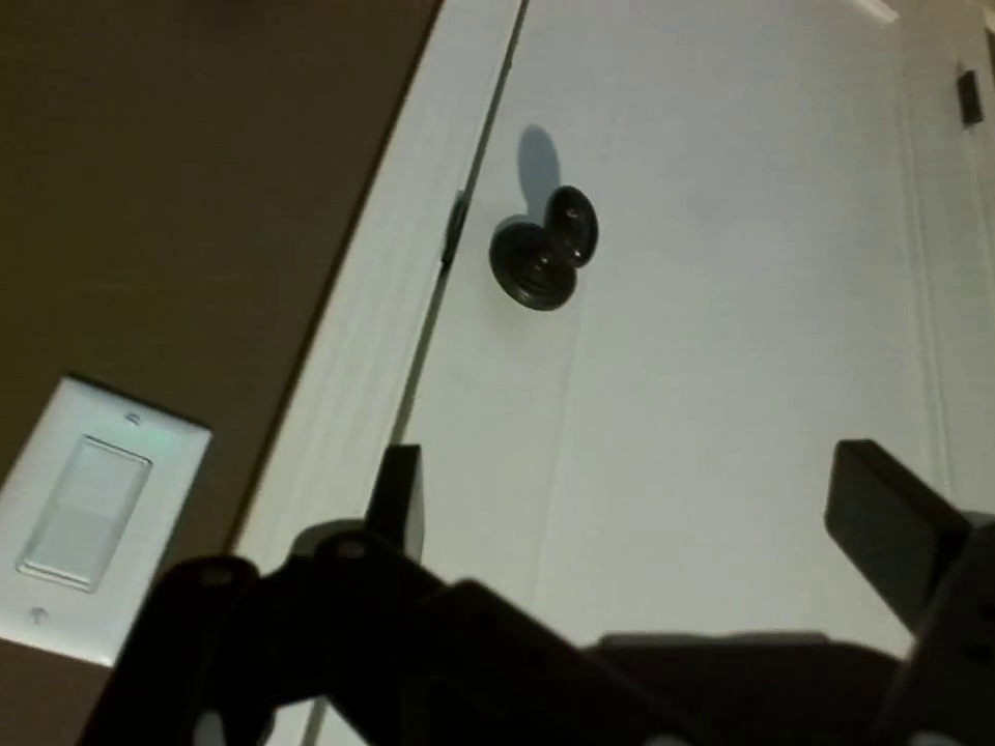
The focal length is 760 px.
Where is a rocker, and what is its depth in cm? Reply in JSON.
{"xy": [84, 514], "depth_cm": 35.3}
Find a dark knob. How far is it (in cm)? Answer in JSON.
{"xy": [541, 250], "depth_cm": 52.6}
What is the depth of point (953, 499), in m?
0.668
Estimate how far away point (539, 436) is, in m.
0.494
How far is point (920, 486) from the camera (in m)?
0.132
